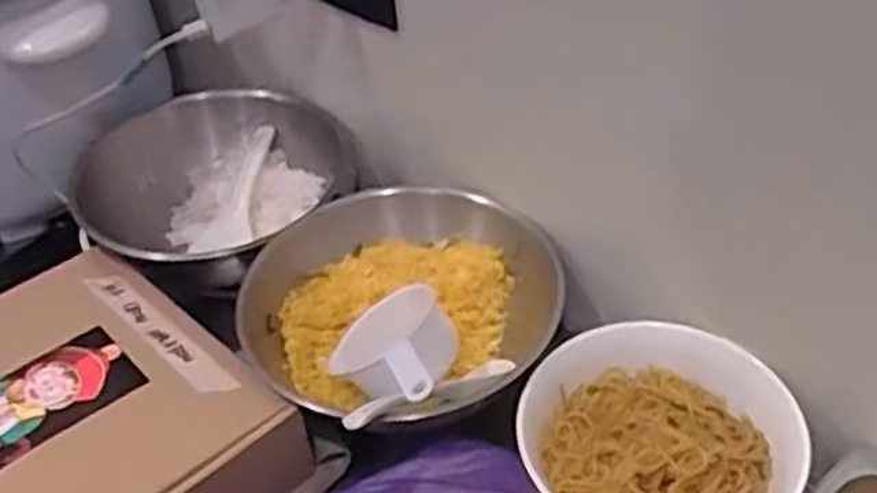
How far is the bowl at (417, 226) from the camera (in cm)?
68.7
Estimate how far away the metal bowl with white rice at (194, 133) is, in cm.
80.9
